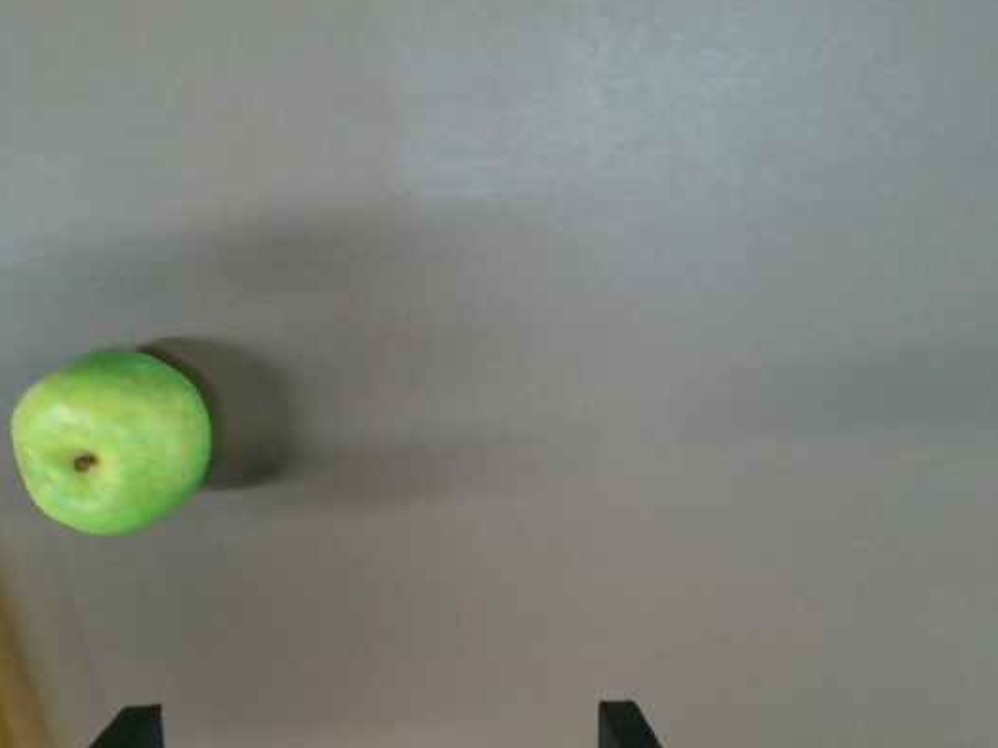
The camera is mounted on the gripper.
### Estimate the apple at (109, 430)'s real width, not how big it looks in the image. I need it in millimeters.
Best guess: 82 millimeters.

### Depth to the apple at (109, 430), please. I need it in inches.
Maybe 12 inches.

